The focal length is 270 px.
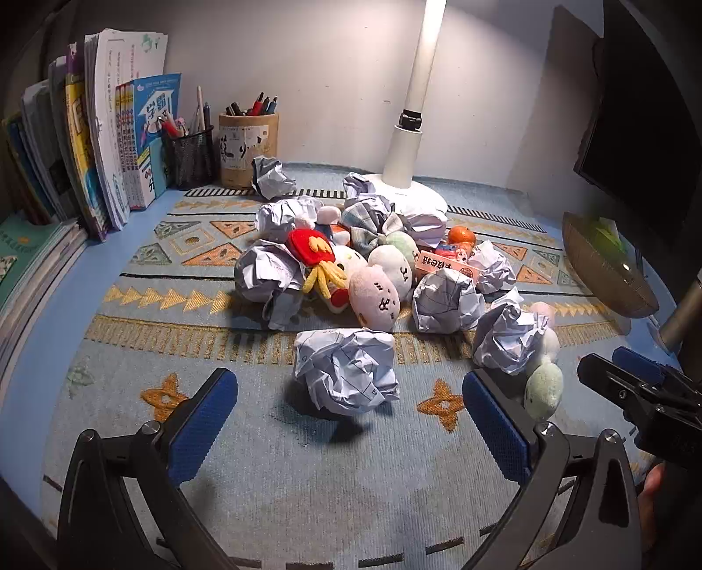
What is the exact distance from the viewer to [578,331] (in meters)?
0.253

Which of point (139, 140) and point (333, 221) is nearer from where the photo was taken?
point (333, 221)

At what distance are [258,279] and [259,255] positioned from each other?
0.071 feet

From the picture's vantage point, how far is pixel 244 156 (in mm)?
346

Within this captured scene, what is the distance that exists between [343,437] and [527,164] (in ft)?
2.061

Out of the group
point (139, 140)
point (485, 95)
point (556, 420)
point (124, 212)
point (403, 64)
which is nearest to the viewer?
point (556, 420)

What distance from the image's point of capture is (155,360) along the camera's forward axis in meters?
0.167

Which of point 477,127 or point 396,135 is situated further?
point 477,127

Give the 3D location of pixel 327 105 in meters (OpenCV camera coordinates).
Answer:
(-0.034, -0.319, 0.381)

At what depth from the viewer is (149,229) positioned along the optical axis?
28.5cm

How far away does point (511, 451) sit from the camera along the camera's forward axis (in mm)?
63

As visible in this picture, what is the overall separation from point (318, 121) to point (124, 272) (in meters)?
0.382

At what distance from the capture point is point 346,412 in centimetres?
14.7

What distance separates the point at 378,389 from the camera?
0.166 m

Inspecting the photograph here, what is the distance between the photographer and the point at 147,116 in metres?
0.250

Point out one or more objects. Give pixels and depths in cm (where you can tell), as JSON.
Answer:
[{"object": "small orange box", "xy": [445, 265], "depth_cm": 22.1}, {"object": "dark monitor", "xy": [636, 131]}, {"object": "pink face plush", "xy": [374, 297], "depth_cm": 19.5}, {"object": "red-capped plush", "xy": [312, 246], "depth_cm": 19.4}]

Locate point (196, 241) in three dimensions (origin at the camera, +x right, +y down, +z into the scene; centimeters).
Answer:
(-17.9, -6.1, 27.9)

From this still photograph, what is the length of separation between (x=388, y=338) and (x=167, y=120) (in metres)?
0.463
